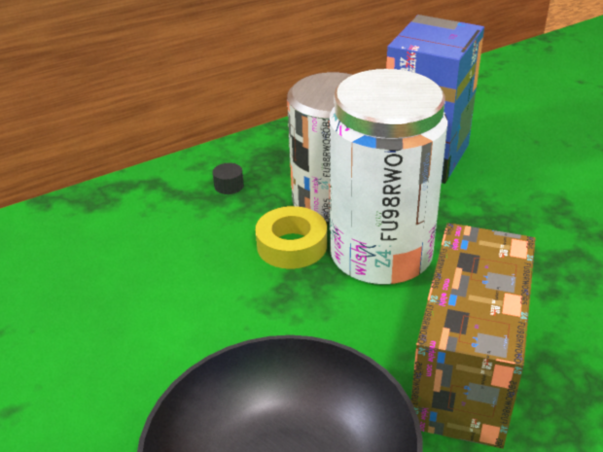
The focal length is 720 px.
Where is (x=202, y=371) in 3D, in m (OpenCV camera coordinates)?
(-0.061, 0.090, 0.452)

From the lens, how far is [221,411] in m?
0.455

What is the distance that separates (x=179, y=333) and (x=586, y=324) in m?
0.299

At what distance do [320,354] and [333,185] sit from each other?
0.132 meters

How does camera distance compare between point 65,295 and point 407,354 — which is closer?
point 407,354

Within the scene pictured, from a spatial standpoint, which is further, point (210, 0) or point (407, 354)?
point (210, 0)

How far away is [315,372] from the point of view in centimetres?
46.5

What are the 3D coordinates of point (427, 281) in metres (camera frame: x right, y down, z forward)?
(0.099, 0.044, 0.562)

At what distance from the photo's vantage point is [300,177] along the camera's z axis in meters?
0.604

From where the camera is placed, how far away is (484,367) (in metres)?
0.401

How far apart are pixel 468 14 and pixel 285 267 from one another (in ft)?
2.463

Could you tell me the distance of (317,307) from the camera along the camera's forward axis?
543mm

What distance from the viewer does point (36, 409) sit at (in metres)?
0.480

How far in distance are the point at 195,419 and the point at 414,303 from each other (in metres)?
0.189

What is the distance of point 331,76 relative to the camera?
23.66 inches

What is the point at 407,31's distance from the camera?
0.632 metres

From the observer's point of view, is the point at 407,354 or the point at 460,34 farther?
the point at 460,34
